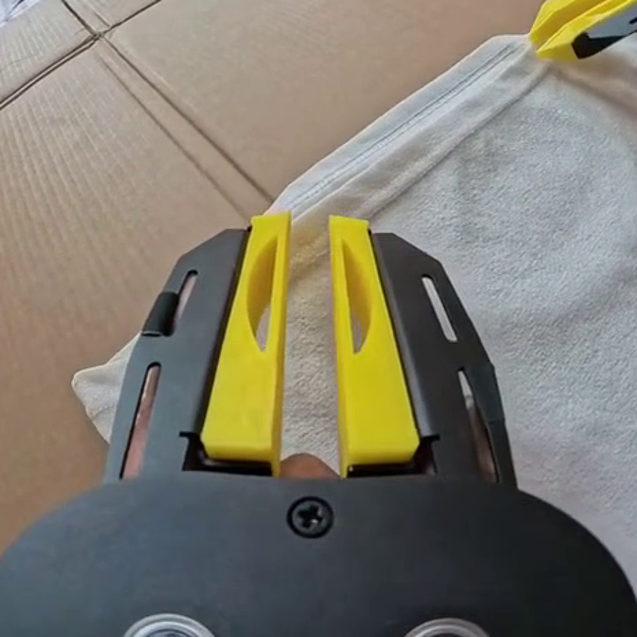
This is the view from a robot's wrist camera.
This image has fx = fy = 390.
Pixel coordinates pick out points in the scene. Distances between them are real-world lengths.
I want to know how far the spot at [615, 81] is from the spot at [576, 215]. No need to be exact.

About 0.24 m.

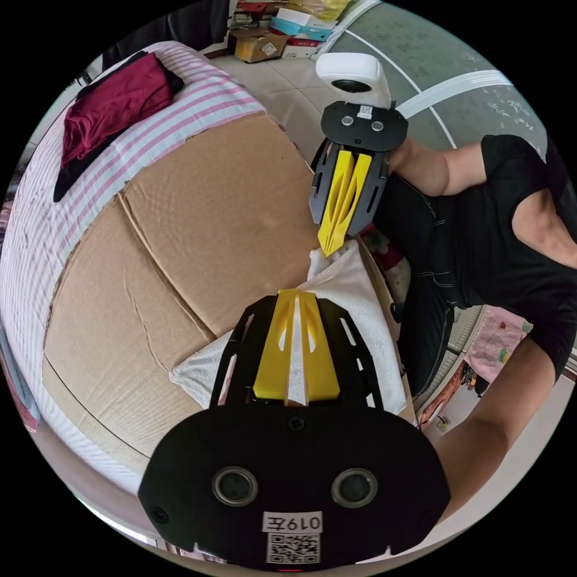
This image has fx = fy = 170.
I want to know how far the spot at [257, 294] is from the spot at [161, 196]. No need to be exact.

About 0.28 m.

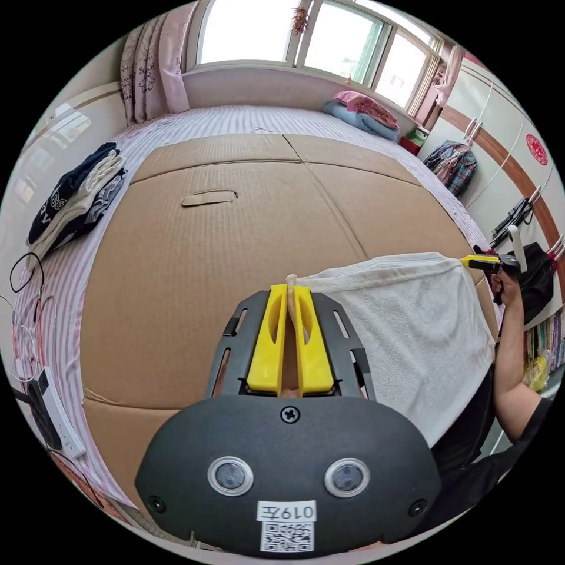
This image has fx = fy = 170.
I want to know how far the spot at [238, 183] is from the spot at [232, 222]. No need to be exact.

About 0.17 m.

